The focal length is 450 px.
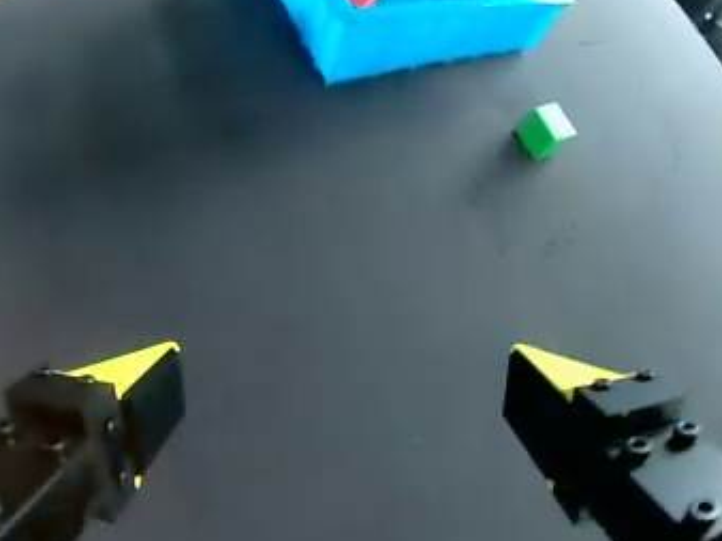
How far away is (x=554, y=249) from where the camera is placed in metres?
0.295

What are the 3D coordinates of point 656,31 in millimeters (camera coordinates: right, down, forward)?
(441, -321, 481)

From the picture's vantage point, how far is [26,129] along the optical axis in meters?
0.217

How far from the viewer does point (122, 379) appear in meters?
0.087

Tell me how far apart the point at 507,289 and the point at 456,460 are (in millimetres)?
110

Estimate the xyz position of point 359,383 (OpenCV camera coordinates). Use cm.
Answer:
(0.0, 6.0, 23.4)

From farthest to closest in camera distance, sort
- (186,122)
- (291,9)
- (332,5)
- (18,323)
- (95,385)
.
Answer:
(291,9) > (186,122) > (332,5) > (18,323) > (95,385)

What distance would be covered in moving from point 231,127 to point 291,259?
9.2cm

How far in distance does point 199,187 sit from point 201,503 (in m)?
0.173

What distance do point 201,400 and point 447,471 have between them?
0.445 feet

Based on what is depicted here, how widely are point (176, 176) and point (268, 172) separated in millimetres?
55

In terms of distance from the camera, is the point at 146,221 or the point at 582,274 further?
the point at 582,274

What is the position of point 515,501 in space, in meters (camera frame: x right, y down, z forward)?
(0.092, 0.143, 0.235)

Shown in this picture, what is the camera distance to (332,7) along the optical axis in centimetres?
22.5

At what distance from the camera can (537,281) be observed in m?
0.283

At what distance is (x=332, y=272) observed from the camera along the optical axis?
249 mm

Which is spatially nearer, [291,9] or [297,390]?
[297,390]

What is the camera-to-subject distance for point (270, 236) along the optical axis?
24.5 centimetres

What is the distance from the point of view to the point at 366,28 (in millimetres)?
240

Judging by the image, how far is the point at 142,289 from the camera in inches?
8.52

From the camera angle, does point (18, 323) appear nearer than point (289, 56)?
Yes

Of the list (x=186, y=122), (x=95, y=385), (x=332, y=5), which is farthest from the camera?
(x=186, y=122)

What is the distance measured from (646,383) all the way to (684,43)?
2.373 feet
